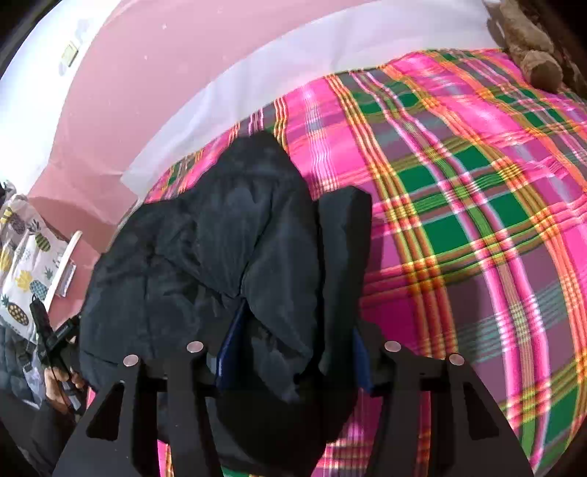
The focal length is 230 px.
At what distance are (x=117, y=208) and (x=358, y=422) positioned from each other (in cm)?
121.7

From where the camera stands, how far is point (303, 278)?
4.33 inches

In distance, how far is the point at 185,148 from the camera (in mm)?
630

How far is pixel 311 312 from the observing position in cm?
10.2

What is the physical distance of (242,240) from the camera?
0.457 ft

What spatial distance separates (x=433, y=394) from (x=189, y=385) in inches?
3.40

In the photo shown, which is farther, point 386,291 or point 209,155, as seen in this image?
point 209,155

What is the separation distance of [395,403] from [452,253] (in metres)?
0.149

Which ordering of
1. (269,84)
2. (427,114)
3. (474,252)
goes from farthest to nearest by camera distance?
1. (269,84)
2. (427,114)
3. (474,252)

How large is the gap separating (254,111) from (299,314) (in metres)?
0.604

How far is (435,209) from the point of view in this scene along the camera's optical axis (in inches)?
7.02

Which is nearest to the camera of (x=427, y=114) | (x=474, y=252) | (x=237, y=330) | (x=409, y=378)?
(x=409, y=378)

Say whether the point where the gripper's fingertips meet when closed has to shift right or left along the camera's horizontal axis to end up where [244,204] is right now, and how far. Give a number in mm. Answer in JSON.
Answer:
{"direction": "left", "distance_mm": 34}

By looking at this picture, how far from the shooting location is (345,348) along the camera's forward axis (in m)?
0.095

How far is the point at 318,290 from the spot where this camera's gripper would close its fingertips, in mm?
28

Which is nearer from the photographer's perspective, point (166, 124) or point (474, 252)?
point (474, 252)

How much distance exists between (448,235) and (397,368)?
0.482 feet

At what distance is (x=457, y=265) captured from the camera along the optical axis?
143 millimetres

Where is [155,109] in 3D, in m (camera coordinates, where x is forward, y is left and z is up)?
(0.500, 0.418, 0.420)

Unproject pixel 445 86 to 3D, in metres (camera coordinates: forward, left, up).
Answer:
(0.254, -0.274, 0.286)

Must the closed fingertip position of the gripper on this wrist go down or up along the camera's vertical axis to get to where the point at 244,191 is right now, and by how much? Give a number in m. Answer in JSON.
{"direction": "up", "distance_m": 0.076}

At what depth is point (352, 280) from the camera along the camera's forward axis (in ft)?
0.364

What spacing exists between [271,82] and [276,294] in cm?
57.2

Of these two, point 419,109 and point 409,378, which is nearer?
point 409,378

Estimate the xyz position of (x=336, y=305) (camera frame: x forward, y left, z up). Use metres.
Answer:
(0.103, -0.021, -0.027)

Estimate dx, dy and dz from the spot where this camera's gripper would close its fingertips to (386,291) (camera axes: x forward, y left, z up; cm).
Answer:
(3.7, -7.4, 0.1)

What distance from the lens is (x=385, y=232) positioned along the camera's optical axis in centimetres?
19.6
